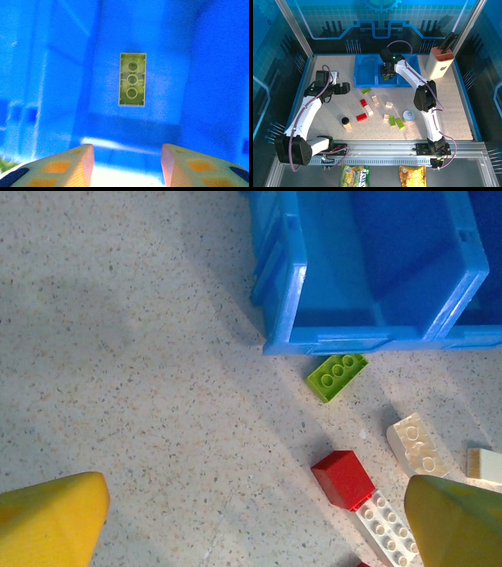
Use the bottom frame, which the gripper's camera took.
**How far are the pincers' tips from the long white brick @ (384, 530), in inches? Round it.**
9 inches

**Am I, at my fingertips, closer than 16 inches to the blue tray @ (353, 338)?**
yep

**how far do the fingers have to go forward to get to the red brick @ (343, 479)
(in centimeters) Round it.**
12 centimeters

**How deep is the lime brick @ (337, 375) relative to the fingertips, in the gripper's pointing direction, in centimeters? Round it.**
20 centimeters

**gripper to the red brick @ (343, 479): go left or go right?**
right

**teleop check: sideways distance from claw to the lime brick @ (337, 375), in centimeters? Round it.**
right by 8 centimeters

